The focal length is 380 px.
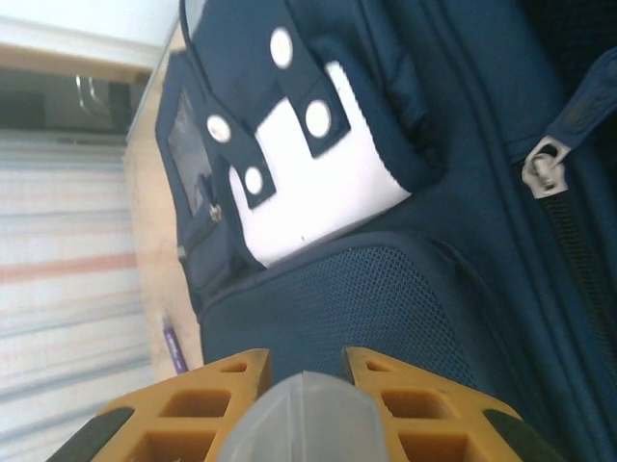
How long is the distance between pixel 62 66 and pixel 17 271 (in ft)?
1.312

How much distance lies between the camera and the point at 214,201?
0.827ft

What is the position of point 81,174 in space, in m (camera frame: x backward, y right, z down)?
(-0.836, -0.499, -0.120)

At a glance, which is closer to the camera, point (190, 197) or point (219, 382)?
point (219, 382)

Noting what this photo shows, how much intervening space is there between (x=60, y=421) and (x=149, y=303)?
27.5 centimetres

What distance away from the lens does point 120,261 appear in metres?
0.840

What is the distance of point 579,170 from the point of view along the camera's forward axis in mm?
101

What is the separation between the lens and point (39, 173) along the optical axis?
0.790 m

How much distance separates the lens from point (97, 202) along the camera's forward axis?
84.3 cm

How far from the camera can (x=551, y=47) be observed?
0.345 ft

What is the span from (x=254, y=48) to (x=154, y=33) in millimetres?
590

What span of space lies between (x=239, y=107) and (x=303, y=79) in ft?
0.201

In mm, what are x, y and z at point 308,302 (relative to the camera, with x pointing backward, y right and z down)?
(-168, 1, 33)

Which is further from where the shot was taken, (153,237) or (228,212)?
(153,237)

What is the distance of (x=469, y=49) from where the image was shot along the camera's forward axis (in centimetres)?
11.7

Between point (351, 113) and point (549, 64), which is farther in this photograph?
point (351, 113)

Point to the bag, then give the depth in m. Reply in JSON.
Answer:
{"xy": [386, 290], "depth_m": 0.132}

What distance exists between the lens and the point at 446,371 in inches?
4.49
